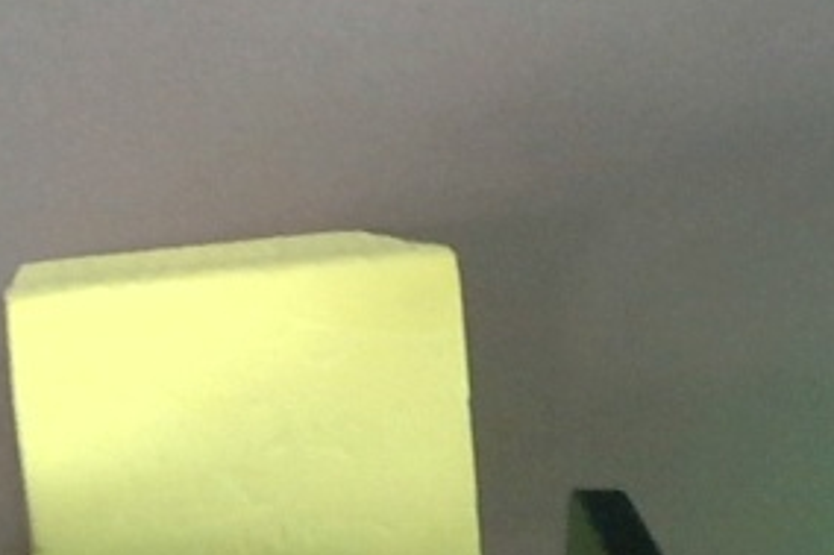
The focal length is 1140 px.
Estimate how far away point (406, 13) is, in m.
0.213
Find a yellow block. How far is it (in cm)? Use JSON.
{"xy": [242, 412], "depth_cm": 14.5}
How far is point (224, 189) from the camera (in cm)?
20.4
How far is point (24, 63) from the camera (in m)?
0.197
